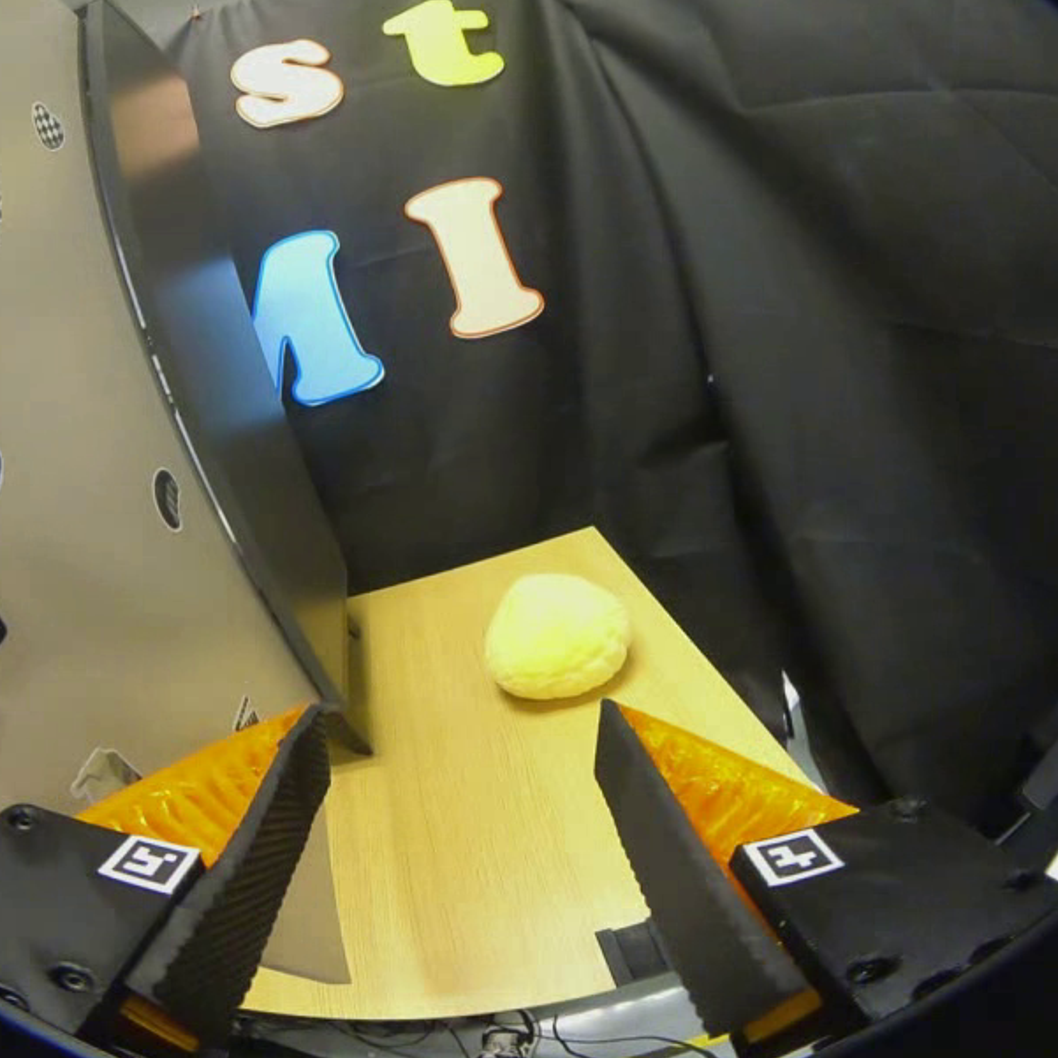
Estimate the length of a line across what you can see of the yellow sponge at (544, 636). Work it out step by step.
Physical size ≈ 15.8 cm
Edges: (486, 636), (631, 636)
Size in pixels = 631 − 486 = 145 px
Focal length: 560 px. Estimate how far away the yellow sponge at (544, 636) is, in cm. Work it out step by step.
Depth = focal length × physical size ÷ size in pixels = 560 × 15.8 ÷ 145 = 61.0 cm
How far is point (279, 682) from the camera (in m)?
0.399
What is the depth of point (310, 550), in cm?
59.3
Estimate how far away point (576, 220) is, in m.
0.818
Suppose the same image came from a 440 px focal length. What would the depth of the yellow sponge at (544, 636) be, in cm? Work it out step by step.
Depth = focal length × physical size ÷ size in pixels = 440 × 15.8 ÷ 145 = 47.9 cm
